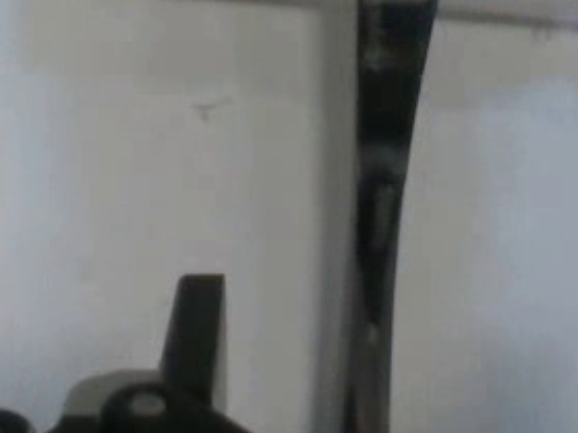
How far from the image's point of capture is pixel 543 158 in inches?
10.91

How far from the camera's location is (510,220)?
0.277 m

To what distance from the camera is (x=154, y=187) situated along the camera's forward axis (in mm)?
276

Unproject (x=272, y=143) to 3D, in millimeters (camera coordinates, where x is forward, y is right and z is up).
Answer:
(276, -4, 16)

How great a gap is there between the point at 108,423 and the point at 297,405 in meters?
0.149

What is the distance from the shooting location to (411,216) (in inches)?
10.88

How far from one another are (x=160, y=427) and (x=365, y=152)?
14.5 cm

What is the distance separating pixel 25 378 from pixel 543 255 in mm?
115

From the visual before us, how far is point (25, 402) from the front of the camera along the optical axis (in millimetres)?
274

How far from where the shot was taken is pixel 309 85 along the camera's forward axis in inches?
10.89

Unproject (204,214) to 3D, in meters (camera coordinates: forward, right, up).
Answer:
(0.276, -0.019, 0.000)

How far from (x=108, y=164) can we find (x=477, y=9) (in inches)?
3.46

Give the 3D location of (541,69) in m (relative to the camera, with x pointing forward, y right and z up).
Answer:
(0.277, 0.056, 0.033)

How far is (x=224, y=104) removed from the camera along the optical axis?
0.907 feet

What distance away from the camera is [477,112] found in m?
0.277

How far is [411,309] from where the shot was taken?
0.276m

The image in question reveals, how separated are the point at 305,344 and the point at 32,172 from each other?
0.071 meters

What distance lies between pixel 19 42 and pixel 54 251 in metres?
0.047
